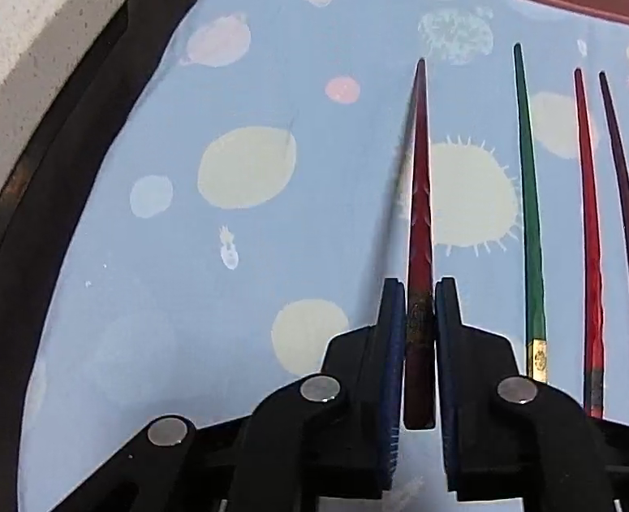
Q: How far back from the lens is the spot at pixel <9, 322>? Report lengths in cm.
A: 22.8 cm
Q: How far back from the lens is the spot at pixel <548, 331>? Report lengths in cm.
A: 20.5 cm
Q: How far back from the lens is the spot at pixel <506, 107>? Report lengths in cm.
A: 26.1 cm
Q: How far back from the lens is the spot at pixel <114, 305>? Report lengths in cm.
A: 21.7 cm
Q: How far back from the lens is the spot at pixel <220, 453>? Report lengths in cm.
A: 8.0 cm
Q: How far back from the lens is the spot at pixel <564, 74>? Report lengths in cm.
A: 27.4 cm
